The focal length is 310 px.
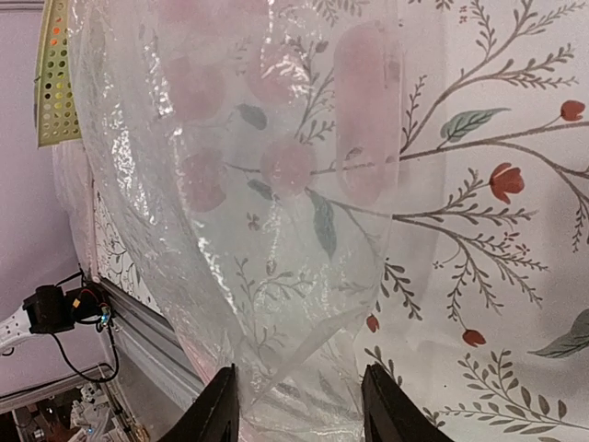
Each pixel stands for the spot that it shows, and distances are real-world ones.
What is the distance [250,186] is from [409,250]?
0.085 m

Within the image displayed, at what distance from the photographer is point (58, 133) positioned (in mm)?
342

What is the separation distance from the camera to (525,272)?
0.082 m

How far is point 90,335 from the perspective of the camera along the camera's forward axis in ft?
2.225

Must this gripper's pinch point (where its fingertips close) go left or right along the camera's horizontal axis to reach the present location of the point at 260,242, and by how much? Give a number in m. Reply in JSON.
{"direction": "left", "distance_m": 0.019}

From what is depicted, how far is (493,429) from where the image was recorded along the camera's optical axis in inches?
3.62

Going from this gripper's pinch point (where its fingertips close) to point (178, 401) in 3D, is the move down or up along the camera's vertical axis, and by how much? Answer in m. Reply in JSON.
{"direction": "down", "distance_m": 0.178}

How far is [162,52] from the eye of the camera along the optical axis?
190 mm

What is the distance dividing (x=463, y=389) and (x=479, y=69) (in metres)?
0.118

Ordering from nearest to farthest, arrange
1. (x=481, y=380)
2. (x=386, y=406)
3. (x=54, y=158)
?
(x=386, y=406) < (x=481, y=380) < (x=54, y=158)

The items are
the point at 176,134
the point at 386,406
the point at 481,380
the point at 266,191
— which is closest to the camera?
the point at 386,406

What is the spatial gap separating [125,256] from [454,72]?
0.369m

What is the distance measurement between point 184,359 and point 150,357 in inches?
5.21

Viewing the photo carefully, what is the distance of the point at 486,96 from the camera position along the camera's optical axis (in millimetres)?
80

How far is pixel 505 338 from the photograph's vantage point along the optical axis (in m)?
0.088

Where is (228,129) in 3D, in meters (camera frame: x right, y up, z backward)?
(-0.036, 0.048, -0.161)

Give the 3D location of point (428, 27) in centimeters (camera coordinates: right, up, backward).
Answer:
(4.5, 6.5, -8.6)

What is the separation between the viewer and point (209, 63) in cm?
16.2

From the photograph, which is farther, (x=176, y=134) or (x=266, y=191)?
(x=176, y=134)

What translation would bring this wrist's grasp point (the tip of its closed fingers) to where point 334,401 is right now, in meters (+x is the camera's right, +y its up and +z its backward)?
(0.019, -0.045, -0.054)

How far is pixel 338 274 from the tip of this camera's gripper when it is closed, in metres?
0.051

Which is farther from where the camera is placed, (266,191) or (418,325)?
(266,191)

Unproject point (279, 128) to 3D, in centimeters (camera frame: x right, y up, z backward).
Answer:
(-0.7, 4.1, -13.8)

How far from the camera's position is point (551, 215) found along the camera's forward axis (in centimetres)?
7.3

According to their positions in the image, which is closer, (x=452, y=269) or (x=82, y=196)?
(x=452, y=269)

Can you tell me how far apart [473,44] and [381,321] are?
0.109 m

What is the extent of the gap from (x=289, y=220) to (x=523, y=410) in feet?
0.431
